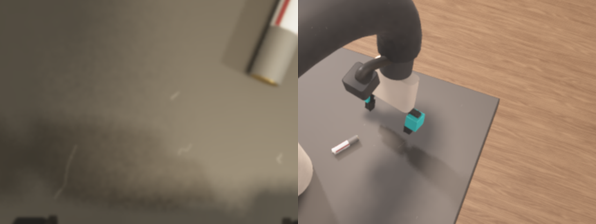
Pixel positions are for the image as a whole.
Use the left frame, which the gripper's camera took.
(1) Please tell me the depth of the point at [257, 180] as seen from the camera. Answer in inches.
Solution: 6.7 in
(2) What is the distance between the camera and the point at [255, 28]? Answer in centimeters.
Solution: 17.2 cm
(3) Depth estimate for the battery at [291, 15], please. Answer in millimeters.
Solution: 161 mm
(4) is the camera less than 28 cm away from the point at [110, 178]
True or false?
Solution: true
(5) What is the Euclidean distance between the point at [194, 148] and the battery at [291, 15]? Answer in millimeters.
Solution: 52 mm
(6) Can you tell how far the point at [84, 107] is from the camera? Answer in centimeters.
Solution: 17.3 cm
